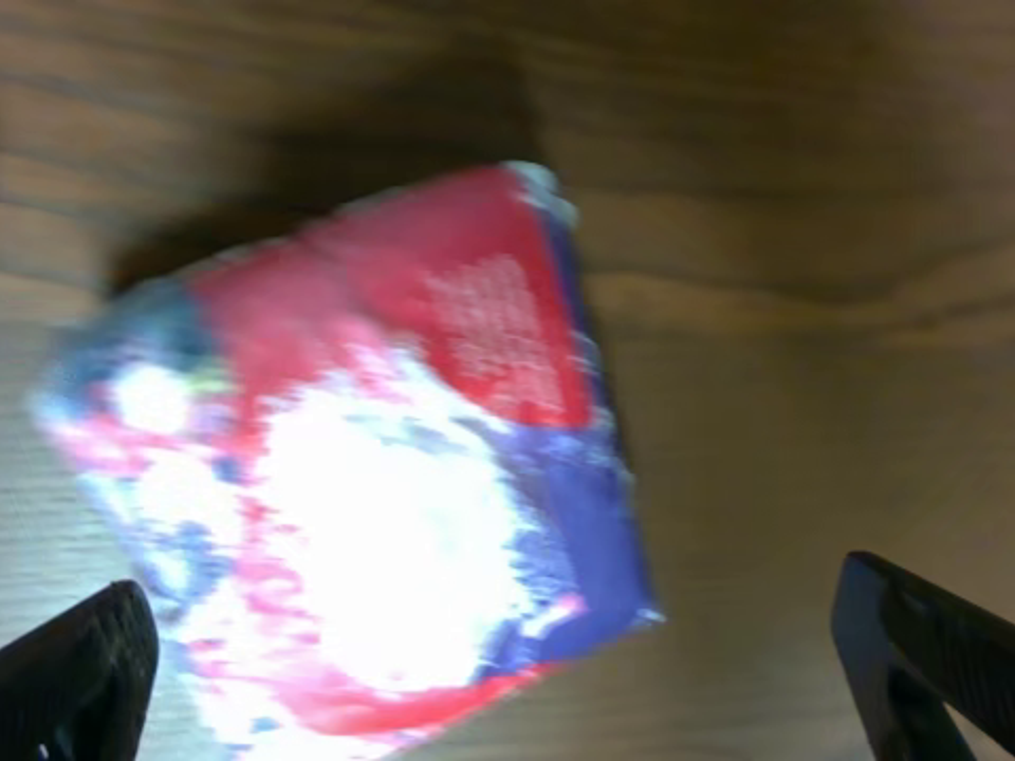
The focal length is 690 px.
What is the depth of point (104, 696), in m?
0.084
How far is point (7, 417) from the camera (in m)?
0.186
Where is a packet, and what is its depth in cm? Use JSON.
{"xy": [324, 415], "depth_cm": 14.7}
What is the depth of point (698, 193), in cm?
22.4
